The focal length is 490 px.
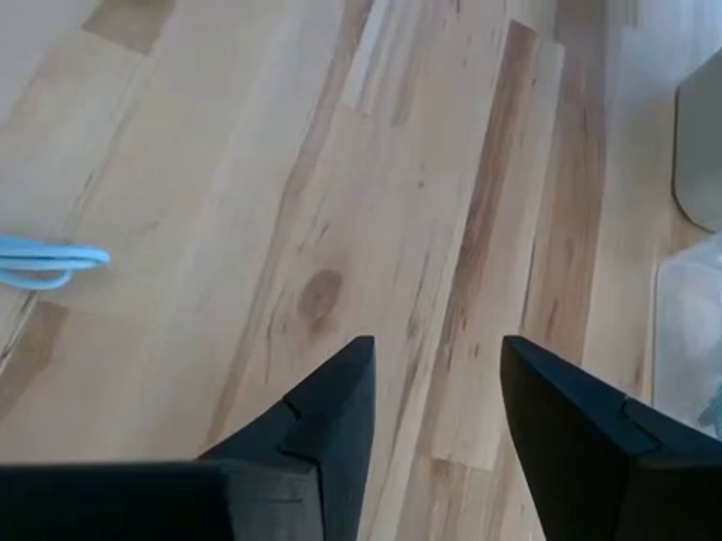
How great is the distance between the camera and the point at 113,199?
0.230 meters

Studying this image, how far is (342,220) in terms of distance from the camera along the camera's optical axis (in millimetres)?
255

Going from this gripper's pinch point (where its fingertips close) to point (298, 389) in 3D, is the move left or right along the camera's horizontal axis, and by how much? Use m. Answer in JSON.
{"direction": "left", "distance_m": 0.029}

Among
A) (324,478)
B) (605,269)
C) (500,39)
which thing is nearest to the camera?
(324,478)

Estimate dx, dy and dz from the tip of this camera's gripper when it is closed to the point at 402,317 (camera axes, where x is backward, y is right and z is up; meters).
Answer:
(-0.143, 0.003, -0.005)

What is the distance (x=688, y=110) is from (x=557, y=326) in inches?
7.75

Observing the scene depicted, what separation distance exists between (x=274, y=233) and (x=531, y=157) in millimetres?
166

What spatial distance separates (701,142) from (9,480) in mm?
381

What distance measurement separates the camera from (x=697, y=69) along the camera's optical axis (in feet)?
1.087

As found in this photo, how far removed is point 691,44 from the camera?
36.3 centimetres

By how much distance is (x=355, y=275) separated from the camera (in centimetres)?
25.0

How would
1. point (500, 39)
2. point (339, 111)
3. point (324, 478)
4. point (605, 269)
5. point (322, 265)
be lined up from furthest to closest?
point (500, 39), point (605, 269), point (339, 111), point (322, 265), point (324, 478)

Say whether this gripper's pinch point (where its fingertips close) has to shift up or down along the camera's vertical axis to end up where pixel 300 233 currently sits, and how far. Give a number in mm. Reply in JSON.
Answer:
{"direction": "up", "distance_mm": 37}

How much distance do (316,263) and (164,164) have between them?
0.281 feet

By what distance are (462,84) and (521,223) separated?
0.093 meters

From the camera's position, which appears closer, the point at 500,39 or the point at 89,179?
the point at 89,179

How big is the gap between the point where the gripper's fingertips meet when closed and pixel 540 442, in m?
0.031

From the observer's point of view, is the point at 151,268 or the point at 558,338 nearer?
the point at 151,268

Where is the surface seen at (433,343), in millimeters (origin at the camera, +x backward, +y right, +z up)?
(-252, 38, -38)

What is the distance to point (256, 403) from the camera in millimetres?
224

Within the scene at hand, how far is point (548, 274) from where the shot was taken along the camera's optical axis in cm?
27.9

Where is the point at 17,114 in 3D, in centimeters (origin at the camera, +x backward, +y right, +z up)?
(-22.8, -15.2, 6.9)

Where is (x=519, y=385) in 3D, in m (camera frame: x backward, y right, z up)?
(-0.090, 0.030, -0.022)

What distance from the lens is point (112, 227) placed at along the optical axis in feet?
0.744

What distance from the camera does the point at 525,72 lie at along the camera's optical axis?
0.312 meters

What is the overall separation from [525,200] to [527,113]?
61mm

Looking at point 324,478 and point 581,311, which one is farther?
point 581,311
